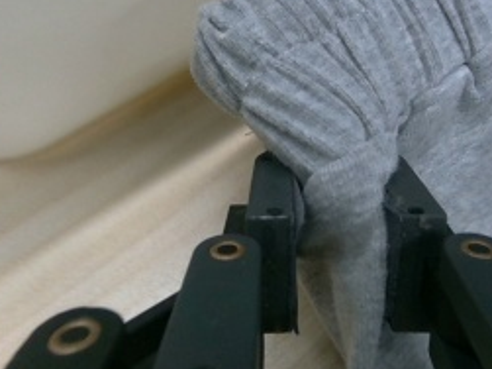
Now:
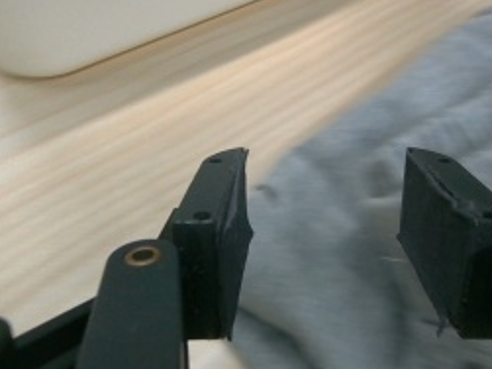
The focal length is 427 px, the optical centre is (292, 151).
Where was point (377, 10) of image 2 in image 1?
hidden
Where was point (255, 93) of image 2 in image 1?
hidden
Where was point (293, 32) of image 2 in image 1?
hidden
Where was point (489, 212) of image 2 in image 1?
on the gripper
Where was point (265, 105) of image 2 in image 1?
hidden
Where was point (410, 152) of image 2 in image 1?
moved
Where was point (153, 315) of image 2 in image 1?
on the gripper
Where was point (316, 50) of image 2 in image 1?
hidden
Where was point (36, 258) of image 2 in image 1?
out of view
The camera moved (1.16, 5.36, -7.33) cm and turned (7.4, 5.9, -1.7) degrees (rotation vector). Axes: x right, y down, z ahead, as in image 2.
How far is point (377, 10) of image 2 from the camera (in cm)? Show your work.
Same point in image 1: hidden, so can't triangulate
Depth by eye ~ 28.8 cm
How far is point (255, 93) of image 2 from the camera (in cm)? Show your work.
Same point in image 1: hidden, so can't triangulate
Depth by eye ~ 22.8 cm
